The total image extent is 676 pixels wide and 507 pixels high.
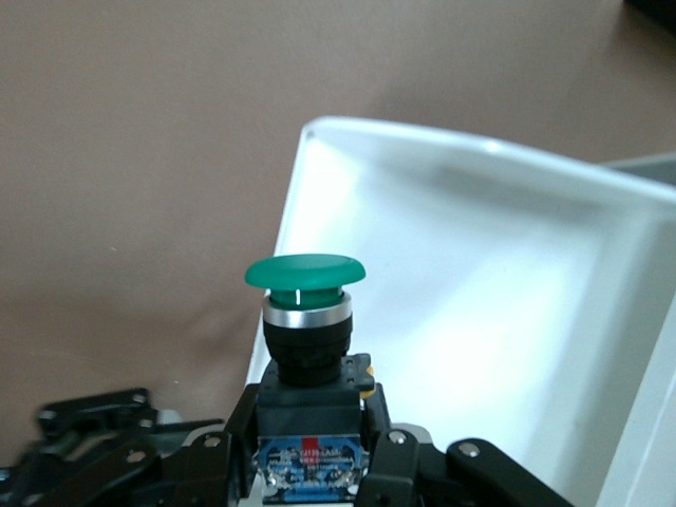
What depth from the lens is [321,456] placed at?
12.8 centimetres

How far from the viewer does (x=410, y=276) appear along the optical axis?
25.8cm

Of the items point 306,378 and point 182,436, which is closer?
point 306,378

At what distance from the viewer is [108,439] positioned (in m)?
0.272

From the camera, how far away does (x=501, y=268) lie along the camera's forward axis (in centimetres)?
25.6

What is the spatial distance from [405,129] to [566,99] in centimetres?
13.5

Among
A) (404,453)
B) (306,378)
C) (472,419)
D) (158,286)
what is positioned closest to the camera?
(404,453)

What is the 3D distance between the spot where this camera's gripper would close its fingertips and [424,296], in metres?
0.119

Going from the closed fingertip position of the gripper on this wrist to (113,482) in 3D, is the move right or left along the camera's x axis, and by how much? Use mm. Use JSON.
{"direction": "left", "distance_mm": 44}

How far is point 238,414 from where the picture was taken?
0.440ft

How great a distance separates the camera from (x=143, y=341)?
30.6cm

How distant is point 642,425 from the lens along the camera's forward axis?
243 millimetres

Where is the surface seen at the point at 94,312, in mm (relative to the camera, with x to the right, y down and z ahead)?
(-182, 42, 300)

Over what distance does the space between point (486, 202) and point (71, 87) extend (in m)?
0.285

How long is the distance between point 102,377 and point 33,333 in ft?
0.197

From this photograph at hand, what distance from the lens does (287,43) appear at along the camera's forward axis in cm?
27.6

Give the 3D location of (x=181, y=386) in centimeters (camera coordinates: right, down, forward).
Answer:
(-12.3, 10.1, 31.3)

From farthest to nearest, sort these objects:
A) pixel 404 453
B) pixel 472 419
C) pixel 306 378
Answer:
pixel 472 419
pixel 306 378
pixel 404 453

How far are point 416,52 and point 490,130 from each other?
2.96 inches

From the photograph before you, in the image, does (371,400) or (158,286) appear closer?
(371,400)

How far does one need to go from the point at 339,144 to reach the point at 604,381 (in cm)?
22.1

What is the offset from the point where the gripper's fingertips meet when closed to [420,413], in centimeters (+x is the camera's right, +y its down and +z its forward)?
(6.4, 4.4, 10.4)

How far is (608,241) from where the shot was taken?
0.243 meters

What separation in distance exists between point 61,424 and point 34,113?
0.211m

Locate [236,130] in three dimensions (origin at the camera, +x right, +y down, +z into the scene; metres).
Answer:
(-0.073, -0.087, 0.284)

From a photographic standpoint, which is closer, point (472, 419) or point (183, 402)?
point (472, 419)

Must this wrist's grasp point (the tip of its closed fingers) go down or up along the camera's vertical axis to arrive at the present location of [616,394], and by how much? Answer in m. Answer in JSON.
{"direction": "down", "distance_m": 0.025}
